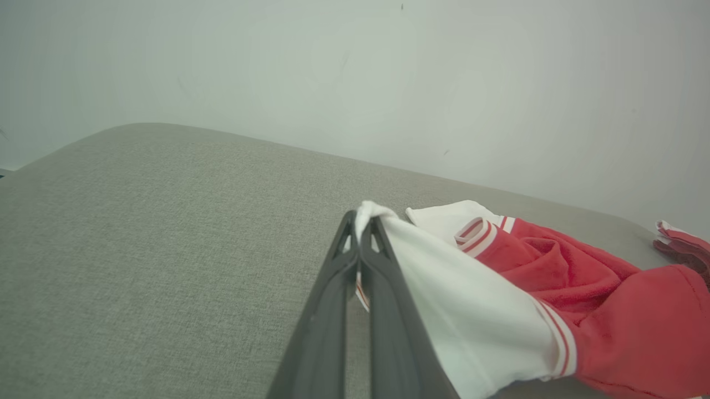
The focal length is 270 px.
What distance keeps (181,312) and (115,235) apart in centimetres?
10.5

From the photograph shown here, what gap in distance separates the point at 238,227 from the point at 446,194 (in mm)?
303

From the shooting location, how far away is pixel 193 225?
0.249m

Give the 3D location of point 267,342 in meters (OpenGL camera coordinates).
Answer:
(-0.061, -0.092, -0.184)

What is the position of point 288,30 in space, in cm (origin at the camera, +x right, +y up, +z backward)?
(-12.5, 33.7, -49.0)

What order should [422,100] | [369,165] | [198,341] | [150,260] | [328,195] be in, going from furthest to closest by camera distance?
[422,100] → [369,165] → [328,195] → [150,260] → [198,341]

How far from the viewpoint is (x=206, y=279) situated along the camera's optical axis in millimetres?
209

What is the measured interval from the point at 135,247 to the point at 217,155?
7.14 inches

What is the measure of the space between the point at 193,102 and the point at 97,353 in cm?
54.4

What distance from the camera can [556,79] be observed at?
1.760 feet

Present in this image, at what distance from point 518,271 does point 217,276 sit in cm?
25.9

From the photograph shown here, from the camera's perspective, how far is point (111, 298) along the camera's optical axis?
0.598ft

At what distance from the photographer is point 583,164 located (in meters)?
0.639

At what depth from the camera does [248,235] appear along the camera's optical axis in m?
0.250

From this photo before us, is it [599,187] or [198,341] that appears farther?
[599,187]

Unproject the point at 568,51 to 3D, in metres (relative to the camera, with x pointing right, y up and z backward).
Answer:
(0.423, 0.316, -0.509)

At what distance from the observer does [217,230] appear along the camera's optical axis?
249 millimetres

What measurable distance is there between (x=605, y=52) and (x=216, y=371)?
80.4cm

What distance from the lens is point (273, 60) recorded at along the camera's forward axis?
1.696ft

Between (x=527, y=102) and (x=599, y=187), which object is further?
(x=599, y=187)

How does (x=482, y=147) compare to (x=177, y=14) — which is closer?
(x=177, y=14)

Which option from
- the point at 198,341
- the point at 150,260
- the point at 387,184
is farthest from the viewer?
the point at 387,184

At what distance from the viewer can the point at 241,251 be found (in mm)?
235
